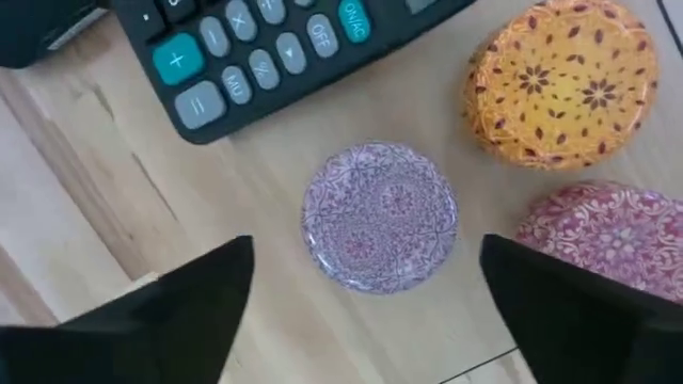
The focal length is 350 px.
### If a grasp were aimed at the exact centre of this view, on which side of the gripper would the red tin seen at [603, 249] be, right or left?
right

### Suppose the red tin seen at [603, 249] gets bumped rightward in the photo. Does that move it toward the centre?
no

